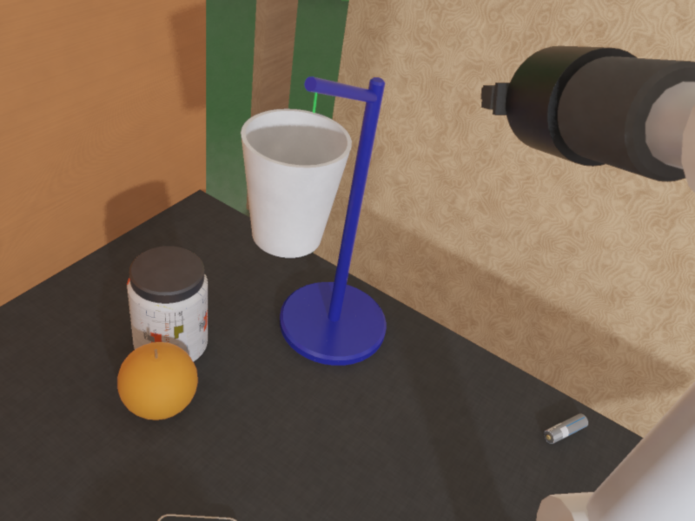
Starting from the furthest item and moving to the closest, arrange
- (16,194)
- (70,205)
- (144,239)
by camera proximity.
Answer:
(144,239) → (70,205) → (16,194)

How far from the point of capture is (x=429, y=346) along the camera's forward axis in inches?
29.22

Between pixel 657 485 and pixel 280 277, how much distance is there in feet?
1.730

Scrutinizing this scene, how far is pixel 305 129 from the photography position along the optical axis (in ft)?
1.635

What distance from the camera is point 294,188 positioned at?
44.9 centimetres

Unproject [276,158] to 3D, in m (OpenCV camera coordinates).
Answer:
(-0.055, -0.080, 0.508)

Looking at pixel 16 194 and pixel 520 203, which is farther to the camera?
pixel 520 203

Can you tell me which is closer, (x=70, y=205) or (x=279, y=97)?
(x=70, y=205)

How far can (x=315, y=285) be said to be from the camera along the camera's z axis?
30.33 inches

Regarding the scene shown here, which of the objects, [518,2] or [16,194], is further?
[518,2]

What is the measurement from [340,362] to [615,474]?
363 millimetres

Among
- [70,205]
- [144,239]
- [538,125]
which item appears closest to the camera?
[538,125]

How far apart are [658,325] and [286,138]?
0.767 meters

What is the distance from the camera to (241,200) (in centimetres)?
210.2

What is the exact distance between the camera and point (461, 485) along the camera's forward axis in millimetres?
614

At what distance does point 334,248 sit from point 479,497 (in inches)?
31.15

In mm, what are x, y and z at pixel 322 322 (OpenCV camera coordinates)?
(-28, 69, 727)

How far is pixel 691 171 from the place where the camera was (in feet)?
0.986

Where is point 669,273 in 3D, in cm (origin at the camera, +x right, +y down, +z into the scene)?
(47.7, 1.9, 96.5)

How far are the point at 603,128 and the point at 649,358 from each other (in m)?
0.805

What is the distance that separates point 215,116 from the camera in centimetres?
246.8

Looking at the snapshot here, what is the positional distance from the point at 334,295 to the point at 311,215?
0.242m

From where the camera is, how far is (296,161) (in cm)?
51.3
